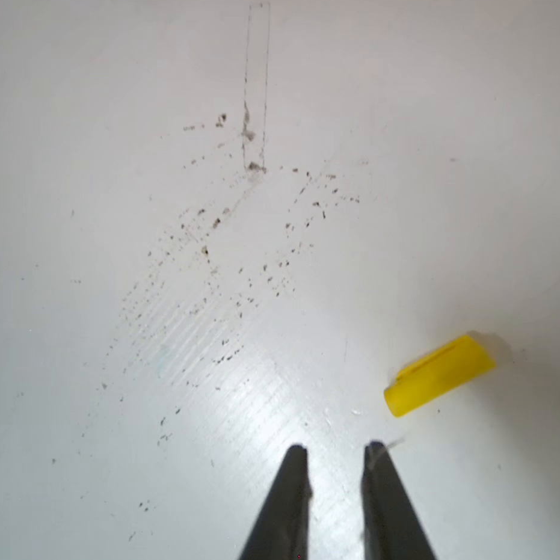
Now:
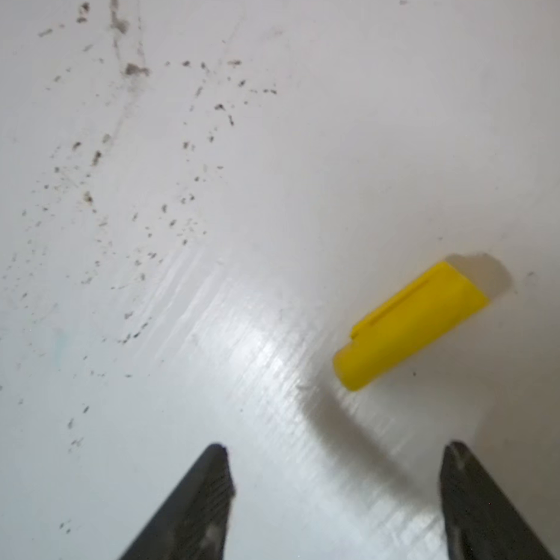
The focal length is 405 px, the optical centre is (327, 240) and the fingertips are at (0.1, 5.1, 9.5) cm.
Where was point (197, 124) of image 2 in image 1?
[298, 213]
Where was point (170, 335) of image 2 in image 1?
[256, 361]
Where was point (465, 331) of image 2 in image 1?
[477, 384]
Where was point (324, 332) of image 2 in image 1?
[377, 373]
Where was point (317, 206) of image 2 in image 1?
[380, 284]
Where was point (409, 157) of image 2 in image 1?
[446, 261]
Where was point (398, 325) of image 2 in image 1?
[433, 374]
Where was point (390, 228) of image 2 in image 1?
[430, 307]
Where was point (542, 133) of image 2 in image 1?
[535, 260]
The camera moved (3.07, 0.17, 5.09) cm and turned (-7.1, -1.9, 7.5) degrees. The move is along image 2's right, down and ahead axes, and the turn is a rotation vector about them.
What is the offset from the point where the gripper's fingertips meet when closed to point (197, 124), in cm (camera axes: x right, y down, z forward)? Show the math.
In image 1: (298, 213)
Lens distortion: small
Without the rotation = (298, 213) rotated by (7.1, 1.9, -7.5) degrees = (304, 165)
Shift in x = 304 - 197 = 107 px
Pixels from centre = 304 - 327 = -23 px
Depth = (focal length · move right - pixels from centre · move ahead) / shift = (405 · 3.07 - (-23) · 5.09) / 107 = (1243.35 - (-117.07)) / 107 = 1360.42 / 107 = 12.7 cm
Right of the camera ≈ -4.1 cm
Down from the camera ≈ -3.4 cm
From the fingertips = (right, down, depth) - fingertips = (-4.1, -3.4, 12.7) - (0.1, 5.1, 9.5) = (-4.2, -8.5, 3.2) cm
Is that point where the fingertips would close? no
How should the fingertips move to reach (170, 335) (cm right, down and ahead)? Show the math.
In image 1: (256, 361)
Lens distortion: small
Without the rotation = (256, 361) rotated by (7.1, 1.9, -7.5) degrees = (284, 315)
Shift in x = 284 - 170 = 114 px
Pixels from centre = 284 - 327 = -43 px
Depth = (focal length · move right - pixels from centre · move ahead) / shift = (405 · 3.07 - (-43) · 5.09) / 114 = (1243.35 - (-218.87)) / 114 = 1462.22 / 114 = 12.8 cm
Right of the camera ≈ -5.0 cm
Down from the camera ≈ 2.8 cm
From the fingertips = (right, down, depth) - fingertips = (-5.0, 2.8, 12.8) - (0.1, 5.1, 9.5) = (-5.1, -2.3, 3.3) cm
Is that point where the fingertips would close? no
